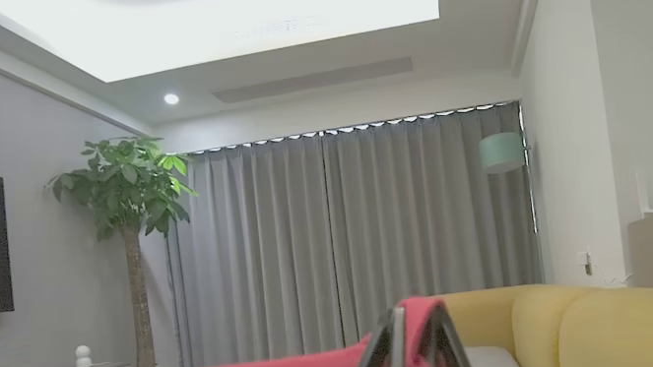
### Which of the point at (88, 199) and the point at (361, 147) is at the front, depth-wise?
point at (88, 199)

### Depth estimate for the point at (48, 205), please. (in meters) A rough figure will do.
3.2

### The point at (599, 70) vs the point at (559, 25): is the first one farther from the camera?
no

### For this image, determine the depth of the point at (511, 293). (in meters) A rough figure will do.
2.7

